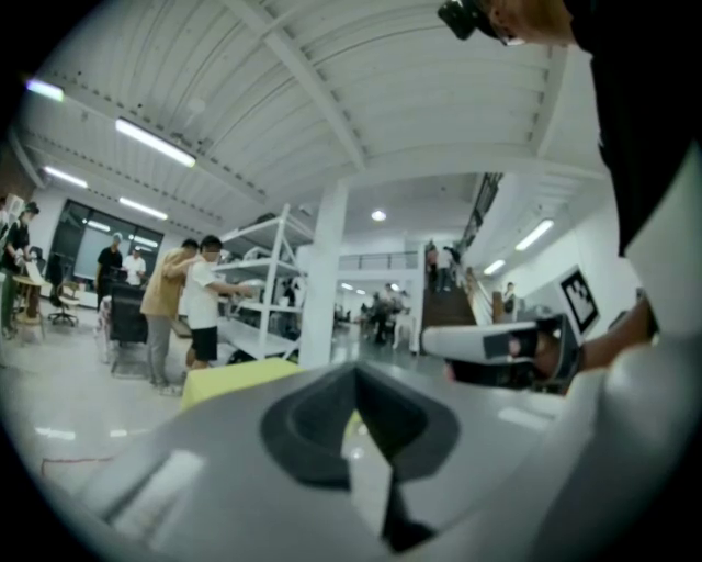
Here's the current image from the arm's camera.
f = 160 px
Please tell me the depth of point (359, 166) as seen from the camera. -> Roughly 1.68 meters from the viewpoint.
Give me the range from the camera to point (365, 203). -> 6.42 meters from the camera.
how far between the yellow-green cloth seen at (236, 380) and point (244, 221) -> ~4.08 meters
